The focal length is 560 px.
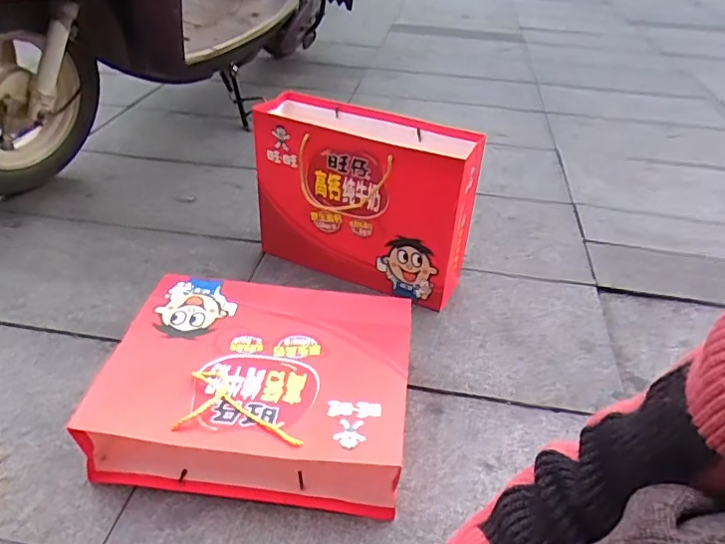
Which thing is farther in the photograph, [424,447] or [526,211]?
[526,211]

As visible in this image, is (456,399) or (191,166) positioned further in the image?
(191,166)

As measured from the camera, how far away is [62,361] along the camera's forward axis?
0.774m

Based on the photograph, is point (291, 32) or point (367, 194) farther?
point (291, 32)

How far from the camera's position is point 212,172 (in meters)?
1.262

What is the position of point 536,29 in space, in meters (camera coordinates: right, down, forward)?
(0.768, -1.072, 2.458)

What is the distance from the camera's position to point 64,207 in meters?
1.086

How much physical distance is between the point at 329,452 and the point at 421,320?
0.355 meters

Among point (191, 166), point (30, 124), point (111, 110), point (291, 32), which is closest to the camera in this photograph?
point (30, 124)

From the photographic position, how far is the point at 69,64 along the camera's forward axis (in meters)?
1.068

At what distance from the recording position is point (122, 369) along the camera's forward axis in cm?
63.3

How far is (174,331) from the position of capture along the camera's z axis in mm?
703

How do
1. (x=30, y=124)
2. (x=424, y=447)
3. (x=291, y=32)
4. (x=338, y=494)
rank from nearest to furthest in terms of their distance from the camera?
(x=338, y=494), (x=424, y=447), (x=30, y=124), (x=291, y=32)

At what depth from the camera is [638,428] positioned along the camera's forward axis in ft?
0.981

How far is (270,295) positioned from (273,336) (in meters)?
0.072

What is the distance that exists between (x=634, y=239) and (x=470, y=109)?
2.307 ft

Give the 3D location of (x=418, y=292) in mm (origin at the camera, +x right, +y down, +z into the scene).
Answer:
(92, 33, 906)

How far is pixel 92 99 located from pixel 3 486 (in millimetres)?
823

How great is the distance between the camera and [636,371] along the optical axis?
82.3 centimetres

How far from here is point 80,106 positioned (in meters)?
1.148

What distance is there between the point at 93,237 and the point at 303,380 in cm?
58.6

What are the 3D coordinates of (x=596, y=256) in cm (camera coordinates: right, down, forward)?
(44.0, -2.9, 104.8)

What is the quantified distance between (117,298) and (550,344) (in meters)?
0.689
